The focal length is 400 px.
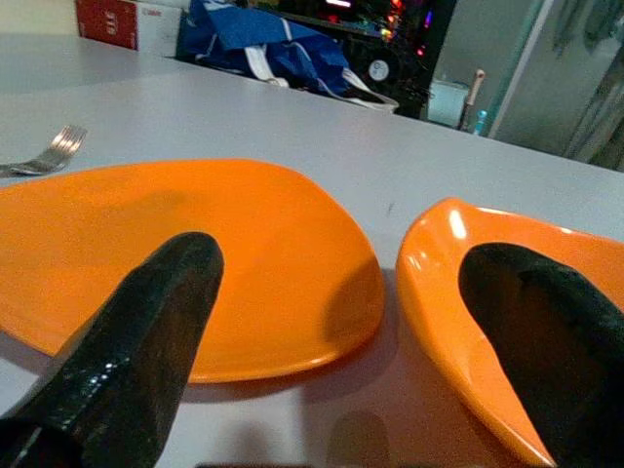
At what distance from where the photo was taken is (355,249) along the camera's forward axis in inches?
9.66

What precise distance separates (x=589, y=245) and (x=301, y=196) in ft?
0.61

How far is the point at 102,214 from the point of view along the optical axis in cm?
24.0

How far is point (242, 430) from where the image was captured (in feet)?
0.45

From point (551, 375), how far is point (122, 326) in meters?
0.07

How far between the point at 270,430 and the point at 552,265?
108mm

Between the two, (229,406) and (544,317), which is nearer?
(544,317)

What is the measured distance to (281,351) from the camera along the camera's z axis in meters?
0.16

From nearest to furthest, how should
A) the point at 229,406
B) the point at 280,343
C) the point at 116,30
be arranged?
the point at 229,406 → the point at 280,343 → the point at 116,30

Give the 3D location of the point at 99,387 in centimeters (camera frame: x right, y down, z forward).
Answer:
(-2.8, 2.1, 5.2)

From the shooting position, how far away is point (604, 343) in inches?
2.40

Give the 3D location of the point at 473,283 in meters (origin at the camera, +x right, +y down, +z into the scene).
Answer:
(0.040, 0.013, 0.098)

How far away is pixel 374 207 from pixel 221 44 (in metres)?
0.66

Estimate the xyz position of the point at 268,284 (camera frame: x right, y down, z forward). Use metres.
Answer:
(-0.022, 0.029, 0.210)

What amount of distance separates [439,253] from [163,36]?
2.861 ft

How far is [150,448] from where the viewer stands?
0.214ft

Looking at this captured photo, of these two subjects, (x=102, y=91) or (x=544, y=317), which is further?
(x=102, y=91)

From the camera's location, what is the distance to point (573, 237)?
9.01 inches

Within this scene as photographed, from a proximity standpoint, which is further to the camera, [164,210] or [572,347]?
[164,210]

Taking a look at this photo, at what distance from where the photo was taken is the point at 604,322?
0.210ft

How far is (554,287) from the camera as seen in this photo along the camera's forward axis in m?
0.07

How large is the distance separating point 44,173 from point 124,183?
0.06 meters

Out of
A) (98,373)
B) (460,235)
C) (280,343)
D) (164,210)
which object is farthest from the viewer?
(164,210)
